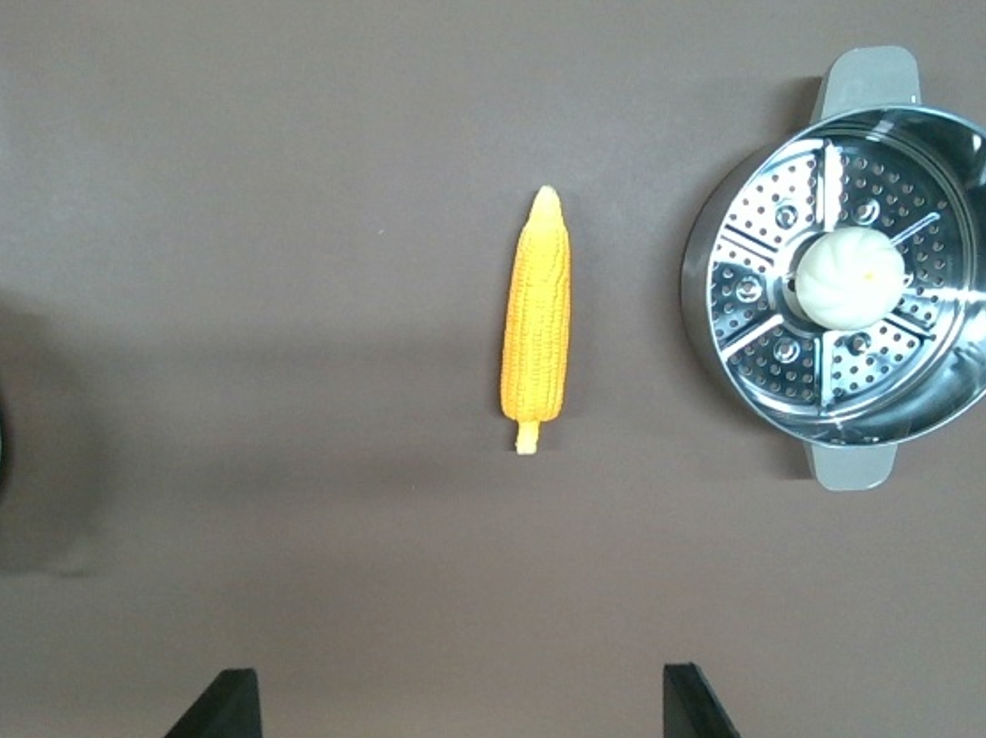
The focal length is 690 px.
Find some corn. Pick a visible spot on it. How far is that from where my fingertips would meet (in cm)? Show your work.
Where the fingertips would meet: at (463, 676), depth ~ 16.4 cm
Corn: at (533, 363), depth ~ 52.9 cm
Forward = object depth - fingertip depth = 52.9 - 16.4 = 36.5 cm
Right of the fingertips ~ 3.0 cm
Down from the fingertips ~ -10.9 cm
Straight-line distance = sqrt(forward**2 + right**2 + down**2) = sqrt(36.5**2 + 3.0**2 + (-10.9)**2) = 38.2 cm
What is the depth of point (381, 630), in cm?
62.5
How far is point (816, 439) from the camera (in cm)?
51.2
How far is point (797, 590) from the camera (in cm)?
61.5
